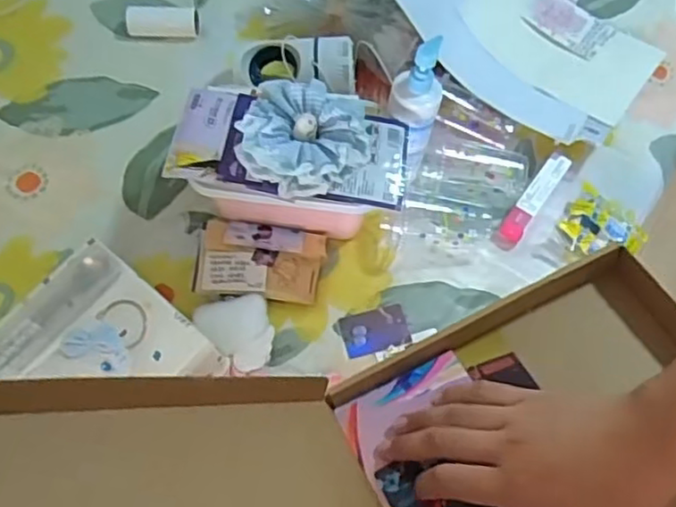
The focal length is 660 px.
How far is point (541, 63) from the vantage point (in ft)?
3.193

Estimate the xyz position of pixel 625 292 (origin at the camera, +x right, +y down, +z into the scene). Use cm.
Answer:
(22.0, 3.0, 49.1)

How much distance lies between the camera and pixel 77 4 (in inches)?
40.40

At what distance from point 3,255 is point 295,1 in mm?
541

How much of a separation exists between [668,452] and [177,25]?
906mm

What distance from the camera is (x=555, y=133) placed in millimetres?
897

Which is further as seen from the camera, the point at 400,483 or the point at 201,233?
the point at 201,233

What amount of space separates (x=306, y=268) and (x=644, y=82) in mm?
586

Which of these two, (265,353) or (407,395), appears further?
(265,353)

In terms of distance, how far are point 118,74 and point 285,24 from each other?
0.842ft

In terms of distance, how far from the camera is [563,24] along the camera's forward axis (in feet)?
3.308

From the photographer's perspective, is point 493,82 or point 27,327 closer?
point 27,327

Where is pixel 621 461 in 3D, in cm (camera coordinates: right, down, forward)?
(15.7, 11.5, 35.7)

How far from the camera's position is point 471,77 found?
0.916 metres

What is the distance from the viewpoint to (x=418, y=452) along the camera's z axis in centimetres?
41.6

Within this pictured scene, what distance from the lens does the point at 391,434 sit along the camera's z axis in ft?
1.486

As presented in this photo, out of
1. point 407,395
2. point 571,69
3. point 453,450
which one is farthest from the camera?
point 571,69

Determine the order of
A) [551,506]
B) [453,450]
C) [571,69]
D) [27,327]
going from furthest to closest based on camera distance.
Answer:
[571,69]
[27,327]
[453,450]
[551,506]

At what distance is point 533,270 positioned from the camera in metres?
0.885

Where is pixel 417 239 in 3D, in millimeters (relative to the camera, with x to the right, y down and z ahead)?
(108, -19, 885)

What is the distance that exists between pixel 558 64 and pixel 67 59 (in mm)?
737

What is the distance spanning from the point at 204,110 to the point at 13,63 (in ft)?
1.292

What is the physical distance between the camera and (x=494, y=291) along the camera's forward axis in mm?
871
